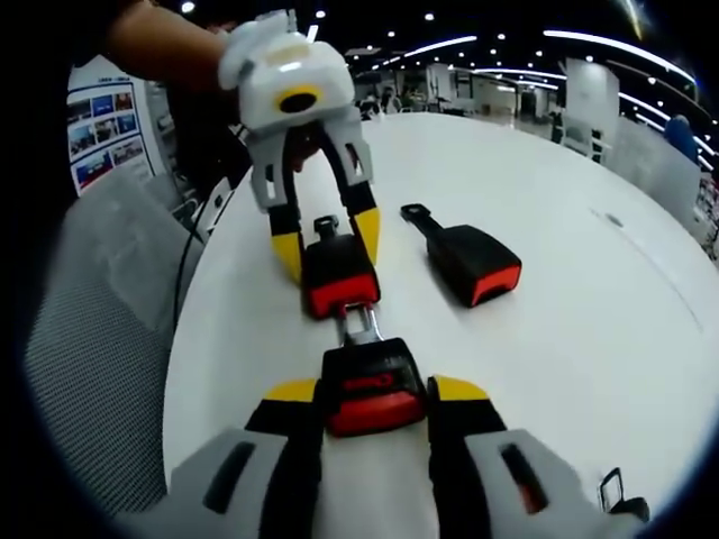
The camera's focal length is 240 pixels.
The z-distance from the camera to the surface at [534, 110] is 337 cm.
Relative to the camera, the surface at [285, 210] sits at a depth of 17 cm.
The nearer to the camera, of the surface at [479, 221] and the surface at [370, 173], is the surface at [370, 173].
In camera coordinates, the surface at [251, 194] has a depth of 41 cm.
In camera coordinates, the surface at [356, 301] has a depth of 16 cm.
The distance between the lens and the surface at [422, 425] is 11 cm.
